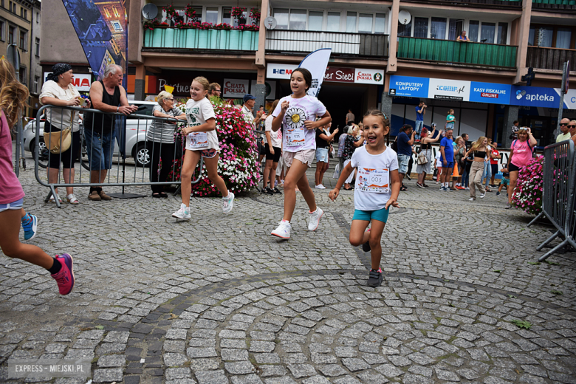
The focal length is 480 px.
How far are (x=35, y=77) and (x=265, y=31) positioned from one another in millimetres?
43886

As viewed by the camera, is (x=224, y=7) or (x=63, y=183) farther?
(x=224, y=7)

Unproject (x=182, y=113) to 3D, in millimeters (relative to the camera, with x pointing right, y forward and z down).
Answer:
(-2011, 9180, -1503)

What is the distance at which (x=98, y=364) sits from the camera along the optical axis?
97.8 inches

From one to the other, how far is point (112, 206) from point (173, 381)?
5.38 meters

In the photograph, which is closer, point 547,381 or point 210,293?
point 547,381

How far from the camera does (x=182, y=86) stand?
27.0 meters

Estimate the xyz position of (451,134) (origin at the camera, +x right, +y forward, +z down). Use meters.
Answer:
(5.40, 15.86, -1.91)

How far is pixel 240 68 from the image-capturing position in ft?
81.5

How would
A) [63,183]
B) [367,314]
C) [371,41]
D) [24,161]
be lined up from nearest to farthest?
[367,314]
[63,183]
[24,161]
[371,41]

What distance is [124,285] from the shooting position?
3.75m

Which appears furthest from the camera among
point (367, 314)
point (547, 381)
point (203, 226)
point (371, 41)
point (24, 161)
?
point (371, 41)

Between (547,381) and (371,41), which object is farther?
(371,41)

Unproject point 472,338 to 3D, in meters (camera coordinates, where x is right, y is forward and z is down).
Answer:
(1.19, 3.12, 0.95)

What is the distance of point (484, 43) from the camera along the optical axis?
24.4m

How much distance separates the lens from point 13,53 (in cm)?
976

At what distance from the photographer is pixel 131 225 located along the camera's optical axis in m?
5.96

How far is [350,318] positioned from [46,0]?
31.4m

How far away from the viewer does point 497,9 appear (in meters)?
24.5

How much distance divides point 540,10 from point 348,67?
10.5 metres

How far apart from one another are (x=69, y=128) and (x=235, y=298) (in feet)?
15.8

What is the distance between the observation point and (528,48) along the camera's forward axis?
966 inches

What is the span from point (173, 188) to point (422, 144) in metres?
10.0
